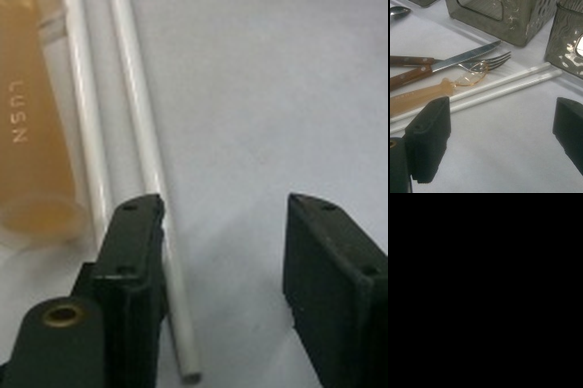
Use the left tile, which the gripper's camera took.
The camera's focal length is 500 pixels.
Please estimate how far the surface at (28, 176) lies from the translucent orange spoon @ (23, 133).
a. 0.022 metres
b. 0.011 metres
b.
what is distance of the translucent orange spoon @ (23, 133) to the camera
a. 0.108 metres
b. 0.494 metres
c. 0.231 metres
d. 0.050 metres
a.
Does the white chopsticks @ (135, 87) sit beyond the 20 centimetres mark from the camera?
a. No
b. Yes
a.
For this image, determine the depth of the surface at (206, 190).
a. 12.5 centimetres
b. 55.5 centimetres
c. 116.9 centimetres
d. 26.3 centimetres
a.
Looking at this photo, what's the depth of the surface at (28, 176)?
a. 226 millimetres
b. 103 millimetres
b.
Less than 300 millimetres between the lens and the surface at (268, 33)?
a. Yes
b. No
a.
